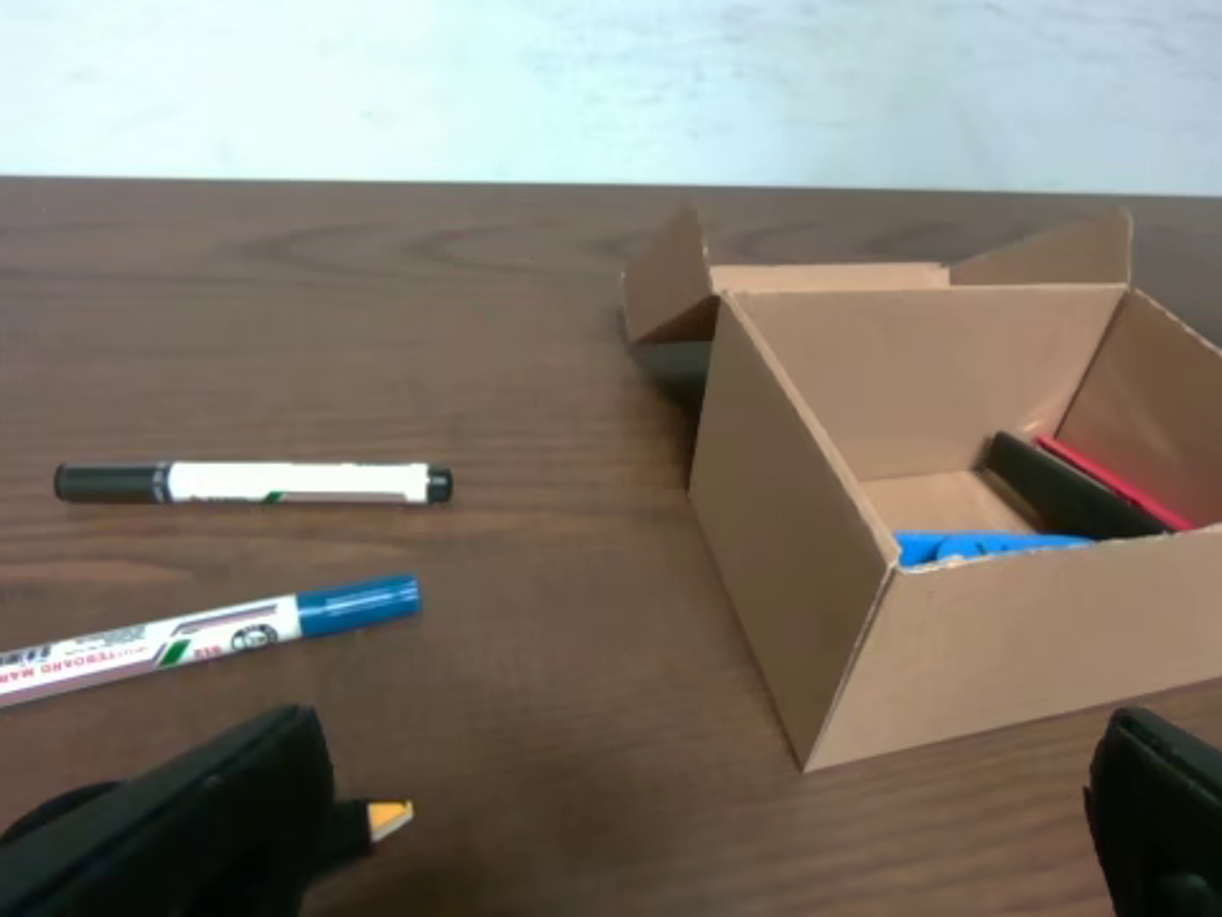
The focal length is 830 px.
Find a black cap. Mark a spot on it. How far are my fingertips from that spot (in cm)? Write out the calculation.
Where the fingertips would meet: pixel (695, 752), depth ≈ 9.5 cm
Black cap: pixel (82, 482), depth ≈ 30.1 cm
Forward = object depth − fingertip depth = 30.1 − 9.5 = 20.6 cm
Right of the fingertips ≈ -22.8 cm
Down from the fingertips ≈ -2.5 cm
Straight-line distance = √(forward² + right² + down²) = √(20.6² + (-22.8)² + (-2.5)²) = 30.8 cm
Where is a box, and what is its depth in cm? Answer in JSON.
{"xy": [882, 360], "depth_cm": 34.1}
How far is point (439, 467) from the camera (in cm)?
35.2
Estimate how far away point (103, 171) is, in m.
0.512
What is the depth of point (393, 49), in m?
0.519
